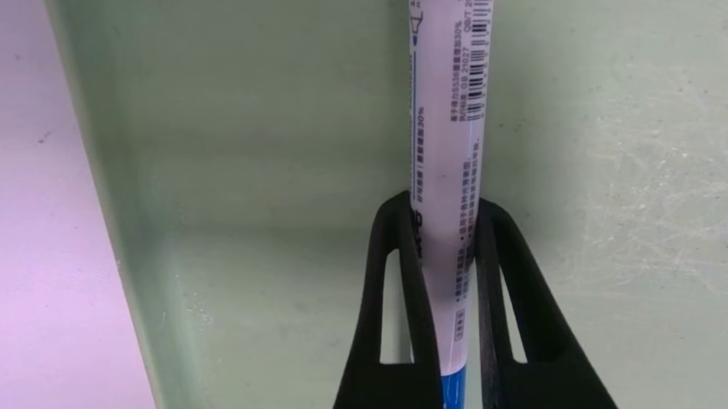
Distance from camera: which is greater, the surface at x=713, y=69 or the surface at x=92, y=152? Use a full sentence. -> Checking the surface at x=713, y=69 against the surface at x=92, y=152, the farther from the camera turns out to be the surface at x=92, y=152.
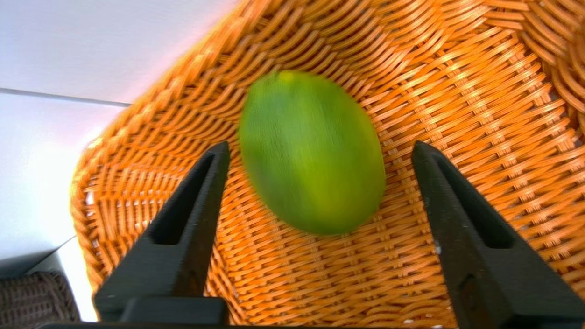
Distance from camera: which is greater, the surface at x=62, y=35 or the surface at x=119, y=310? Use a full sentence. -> Checking the surface at x=62, y=35 against the surface at x=119, y=310, the farther from the camera turns out to be the surface at x=62, y=35.
